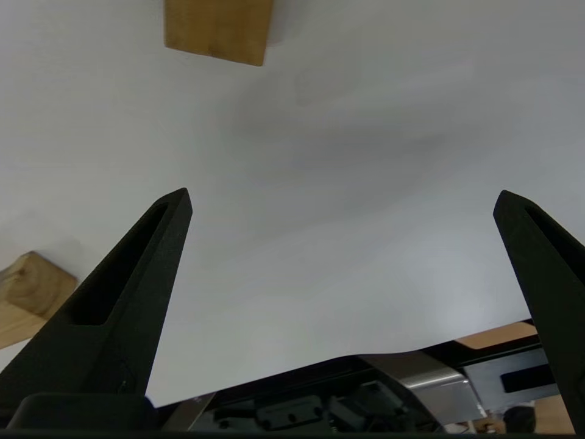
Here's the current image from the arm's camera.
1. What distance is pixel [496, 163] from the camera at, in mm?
Close to 236 mm.
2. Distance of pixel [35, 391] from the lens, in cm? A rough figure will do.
7 cm.
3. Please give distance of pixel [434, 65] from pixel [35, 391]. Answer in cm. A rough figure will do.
Best guess: 21 cm.
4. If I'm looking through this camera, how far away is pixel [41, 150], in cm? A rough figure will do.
Somewhere near 22 cm.
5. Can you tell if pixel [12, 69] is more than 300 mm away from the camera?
No
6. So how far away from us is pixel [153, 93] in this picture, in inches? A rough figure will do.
Pixel [153, 93] sits about 8 in away.
